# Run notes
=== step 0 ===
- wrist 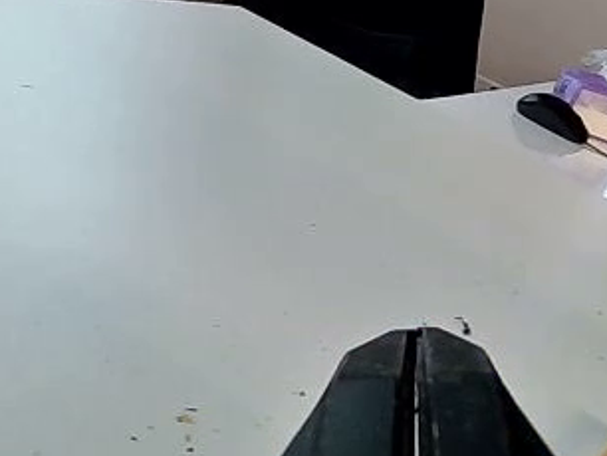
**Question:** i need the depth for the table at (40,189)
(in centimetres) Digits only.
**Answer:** 30.7

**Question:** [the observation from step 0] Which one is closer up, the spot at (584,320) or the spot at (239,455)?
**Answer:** spot at (239,455)

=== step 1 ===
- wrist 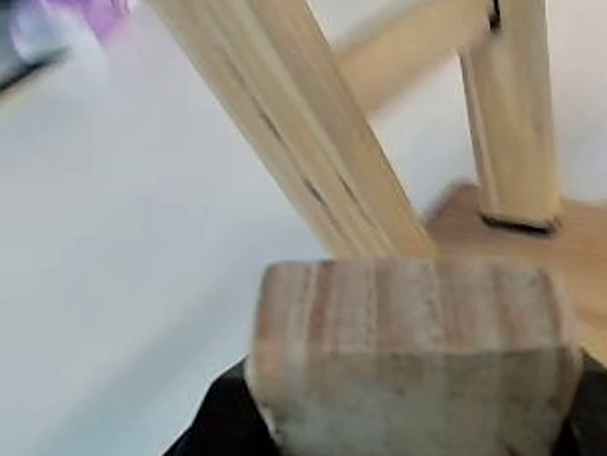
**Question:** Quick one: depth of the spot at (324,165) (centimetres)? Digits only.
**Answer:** 18.0

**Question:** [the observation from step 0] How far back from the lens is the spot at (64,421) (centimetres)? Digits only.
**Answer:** 19.4

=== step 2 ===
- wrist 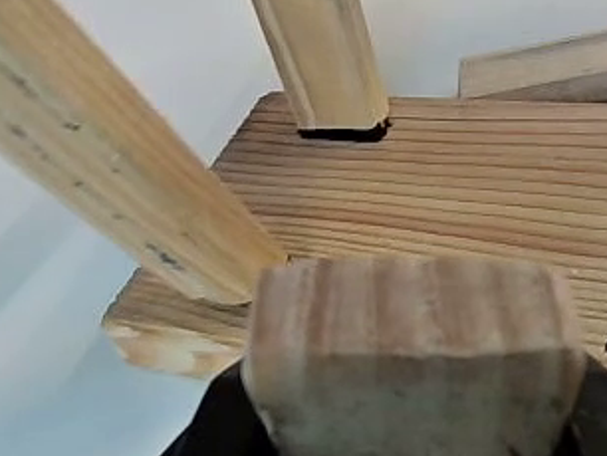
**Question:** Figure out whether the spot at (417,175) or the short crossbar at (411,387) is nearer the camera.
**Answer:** short crossbar at (411,387)

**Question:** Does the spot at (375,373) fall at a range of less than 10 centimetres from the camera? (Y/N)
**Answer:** Y

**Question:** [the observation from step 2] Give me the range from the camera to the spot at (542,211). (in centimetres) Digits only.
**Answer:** 18.4

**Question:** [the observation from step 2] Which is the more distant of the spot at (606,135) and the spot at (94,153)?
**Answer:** spot at (606,135)

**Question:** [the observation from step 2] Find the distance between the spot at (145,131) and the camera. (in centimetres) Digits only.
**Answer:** 15.1

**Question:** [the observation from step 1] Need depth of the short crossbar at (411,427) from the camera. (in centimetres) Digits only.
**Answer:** 6.3

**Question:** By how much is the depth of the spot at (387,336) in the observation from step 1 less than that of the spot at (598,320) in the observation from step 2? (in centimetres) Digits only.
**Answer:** 9.2

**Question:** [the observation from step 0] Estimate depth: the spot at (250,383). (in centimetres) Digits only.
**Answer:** 22.7

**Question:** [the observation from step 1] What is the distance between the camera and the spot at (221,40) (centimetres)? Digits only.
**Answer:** 16.4

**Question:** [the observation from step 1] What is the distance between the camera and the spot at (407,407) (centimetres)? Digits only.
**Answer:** 6.1

